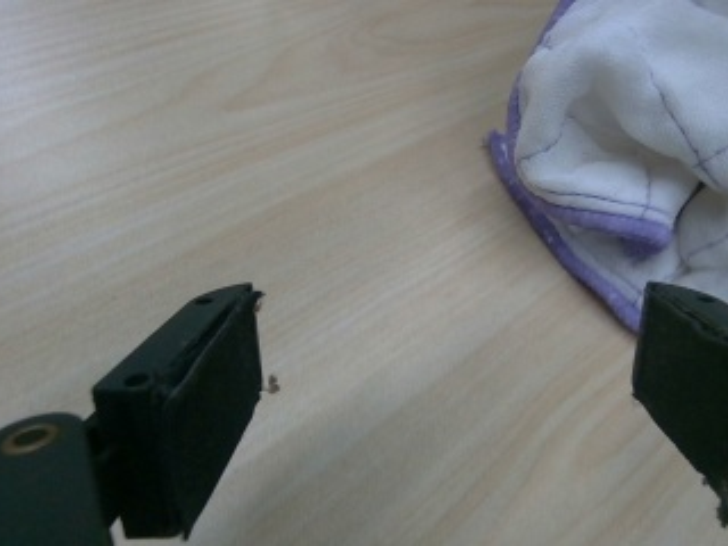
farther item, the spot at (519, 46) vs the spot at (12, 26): The spot at (519, 46).
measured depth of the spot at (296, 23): 0.238 meters.
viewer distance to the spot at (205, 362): 0.075 meters.
